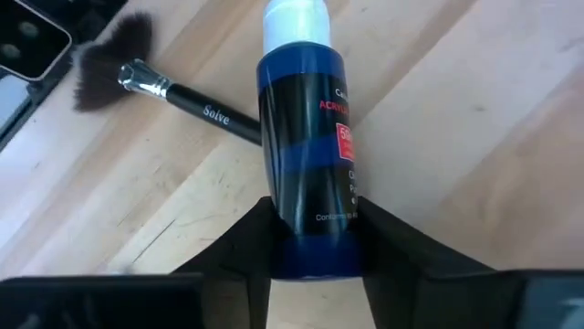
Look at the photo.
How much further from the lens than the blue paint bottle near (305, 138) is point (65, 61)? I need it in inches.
4.4
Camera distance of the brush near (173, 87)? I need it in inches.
6.1
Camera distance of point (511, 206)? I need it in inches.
4.0
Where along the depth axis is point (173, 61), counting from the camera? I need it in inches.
6.9
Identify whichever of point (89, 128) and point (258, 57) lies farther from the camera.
point (89, 128)
